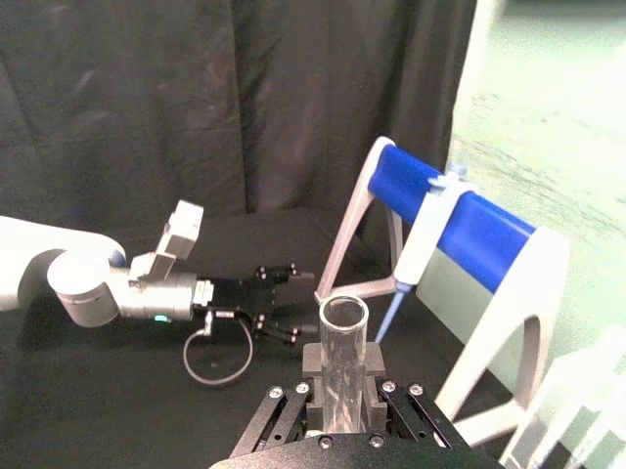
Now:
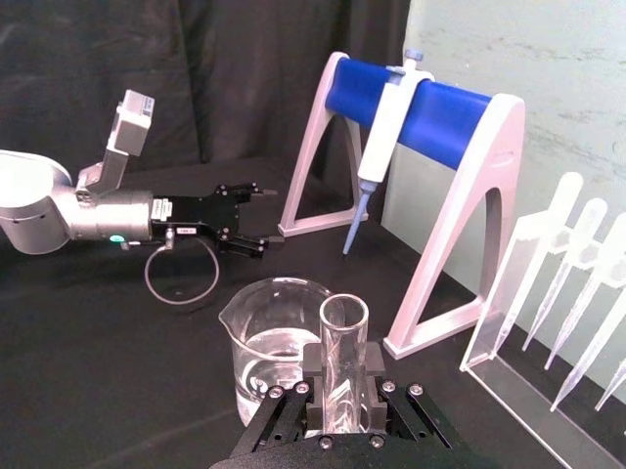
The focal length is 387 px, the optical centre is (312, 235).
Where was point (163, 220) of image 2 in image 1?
[204, 305]
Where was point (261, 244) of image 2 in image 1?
[294, 334]
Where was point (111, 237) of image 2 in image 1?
[156, 317]
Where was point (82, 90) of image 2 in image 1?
[144, 147]
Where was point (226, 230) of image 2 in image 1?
[262, 317]
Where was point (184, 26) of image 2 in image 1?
[240, 90]
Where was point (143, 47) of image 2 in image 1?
[201, 109]
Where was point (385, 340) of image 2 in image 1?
hidden
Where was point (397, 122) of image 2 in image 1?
[437, 231]
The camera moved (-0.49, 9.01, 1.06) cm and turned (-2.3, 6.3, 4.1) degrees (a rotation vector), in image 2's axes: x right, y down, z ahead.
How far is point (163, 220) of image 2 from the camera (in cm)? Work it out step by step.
Match in image 1: (204, 305)
Lens distortion: small
With the camera's turn undone = (204, 305) rotated by (2.3, -6.3, -4.1) degrees = (162, 301)
Parallax in y = 301 - 220 = 81 px
Pixels from centre = 301 - 235 = 66 px
Depth = (focal length * move down - pixels from centre * move ahead) / parallax = (387 * 9.01 - 66 * 1.06) / 81 = (3486.87 - 69.96) / 81 = 3416.91 / 81 = 42.2 cm
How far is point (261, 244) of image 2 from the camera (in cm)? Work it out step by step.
Match in image 1: (294, 334)
Lens distortion: small
With the camera's turn undone = (294, 334) rotated by (2.3, -6.3, -4.1) degrees = (258, 321)
Parallax in y = 321 - 244 = 77 px
Pixels from centre = 321 - 235 = 86 px
Depth = (focal length * move down - pixels from centre * move ahead) / parallax = (387 * 9.01 - 86 * 1.06) / 77 = (3486.87 - 91.16) / 77 = 3395.71 / 77 = 44.1 cm
